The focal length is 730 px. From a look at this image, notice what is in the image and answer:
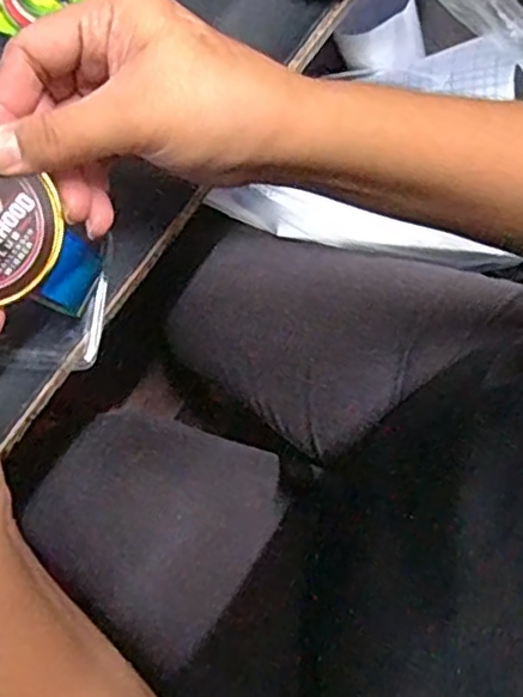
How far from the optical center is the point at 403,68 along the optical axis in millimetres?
639

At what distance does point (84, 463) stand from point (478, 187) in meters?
0.416

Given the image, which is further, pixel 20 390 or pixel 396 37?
pixel 396 37

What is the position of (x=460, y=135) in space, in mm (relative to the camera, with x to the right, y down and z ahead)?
(82, -89, 303)

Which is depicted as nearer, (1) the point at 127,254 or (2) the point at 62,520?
(1) the point at 127,254

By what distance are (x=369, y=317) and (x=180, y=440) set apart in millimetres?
192

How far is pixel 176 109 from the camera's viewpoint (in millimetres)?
250

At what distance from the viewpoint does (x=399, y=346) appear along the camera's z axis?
0.534m

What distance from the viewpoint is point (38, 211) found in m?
0.273

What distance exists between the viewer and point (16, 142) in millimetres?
255

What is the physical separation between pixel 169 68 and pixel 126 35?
22 millimetres

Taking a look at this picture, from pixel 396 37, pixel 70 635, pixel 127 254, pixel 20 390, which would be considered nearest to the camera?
pixel 70 635

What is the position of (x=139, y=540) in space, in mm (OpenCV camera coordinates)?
(-91, 141, 543)

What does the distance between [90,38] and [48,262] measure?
0.085 m

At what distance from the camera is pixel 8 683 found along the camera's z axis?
0.245 meters

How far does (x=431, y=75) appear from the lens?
2.113 ft

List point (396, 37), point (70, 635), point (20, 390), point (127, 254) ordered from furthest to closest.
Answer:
point (396, 37) > point (20, 390) > point (127, 254) > point (70, 635)

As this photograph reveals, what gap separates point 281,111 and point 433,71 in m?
0.432

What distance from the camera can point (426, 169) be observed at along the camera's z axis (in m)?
0.302

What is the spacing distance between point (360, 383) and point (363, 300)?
0.205 feet

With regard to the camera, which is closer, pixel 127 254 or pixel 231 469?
pixel 127 254

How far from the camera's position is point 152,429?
0.628 metres

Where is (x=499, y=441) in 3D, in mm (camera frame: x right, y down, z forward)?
(123, 48, 391)
